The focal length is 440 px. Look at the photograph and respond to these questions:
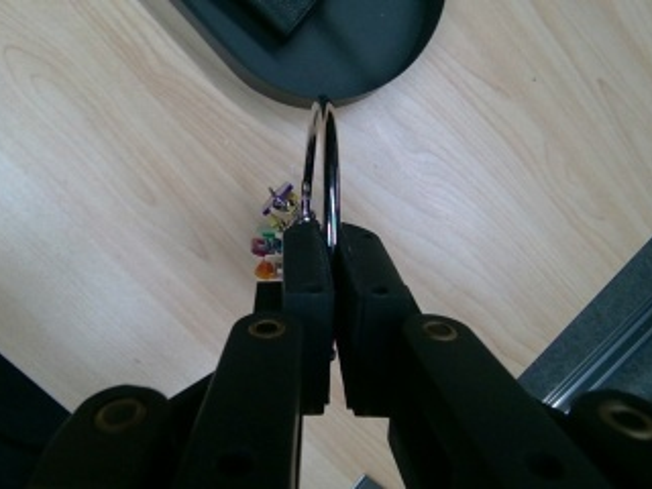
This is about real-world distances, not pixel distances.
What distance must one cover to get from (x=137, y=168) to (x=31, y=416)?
0.603ft

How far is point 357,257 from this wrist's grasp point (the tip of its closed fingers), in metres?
0.019

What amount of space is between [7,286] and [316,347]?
26.5cm

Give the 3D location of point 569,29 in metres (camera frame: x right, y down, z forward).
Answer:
(0.174, -0.155, 0.331)

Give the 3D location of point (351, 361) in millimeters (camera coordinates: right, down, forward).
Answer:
(5, 22, 83)

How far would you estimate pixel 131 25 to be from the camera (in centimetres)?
26.3

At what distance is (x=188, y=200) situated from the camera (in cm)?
28.0

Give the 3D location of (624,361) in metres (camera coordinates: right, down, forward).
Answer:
(0.775, 0.306, 1.214)

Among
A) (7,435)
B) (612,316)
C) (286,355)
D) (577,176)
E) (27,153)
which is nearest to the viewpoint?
(286,355)

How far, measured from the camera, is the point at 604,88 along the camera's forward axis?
0.342m

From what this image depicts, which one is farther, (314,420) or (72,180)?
(314,420)

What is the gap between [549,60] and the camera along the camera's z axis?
33.0cm

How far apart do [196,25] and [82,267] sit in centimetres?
16.6

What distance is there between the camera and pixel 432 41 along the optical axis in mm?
308

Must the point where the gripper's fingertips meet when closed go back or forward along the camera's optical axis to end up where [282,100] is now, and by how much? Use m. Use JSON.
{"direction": "forward", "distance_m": 0.169}

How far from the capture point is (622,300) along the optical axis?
3.917 feet

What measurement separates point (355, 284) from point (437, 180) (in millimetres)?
250

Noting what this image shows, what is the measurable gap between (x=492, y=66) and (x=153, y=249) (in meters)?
0.264

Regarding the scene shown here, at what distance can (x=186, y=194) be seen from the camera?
279 mm

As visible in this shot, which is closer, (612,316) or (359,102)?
(359,102)

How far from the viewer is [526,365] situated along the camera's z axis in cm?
34.7

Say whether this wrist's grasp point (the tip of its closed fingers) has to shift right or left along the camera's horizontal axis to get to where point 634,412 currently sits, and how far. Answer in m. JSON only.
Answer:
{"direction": "right", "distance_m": 0.040}

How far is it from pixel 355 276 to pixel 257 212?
21.2cm

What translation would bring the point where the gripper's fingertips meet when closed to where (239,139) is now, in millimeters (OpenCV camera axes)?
(-56, -75, 171)

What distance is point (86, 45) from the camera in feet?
0.846

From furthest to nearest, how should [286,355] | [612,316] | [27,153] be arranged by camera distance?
1. [612,316]
2. [27,153]
3. [286,355]

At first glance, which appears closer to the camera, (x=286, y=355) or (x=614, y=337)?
(x=286, y=355)
